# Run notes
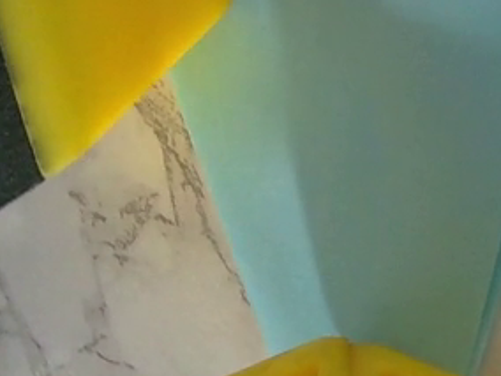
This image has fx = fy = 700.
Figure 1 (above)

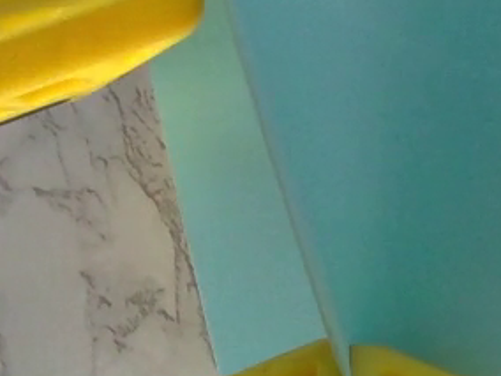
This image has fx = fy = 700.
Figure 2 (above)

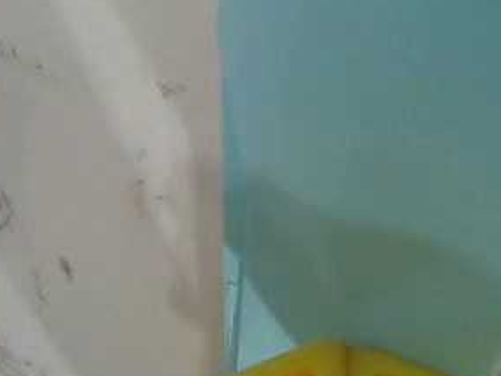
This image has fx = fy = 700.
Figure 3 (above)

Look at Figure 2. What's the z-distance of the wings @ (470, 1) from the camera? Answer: It's 8.8cm away.
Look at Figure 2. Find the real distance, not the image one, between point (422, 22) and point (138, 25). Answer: Around 4.0cm, point to point.
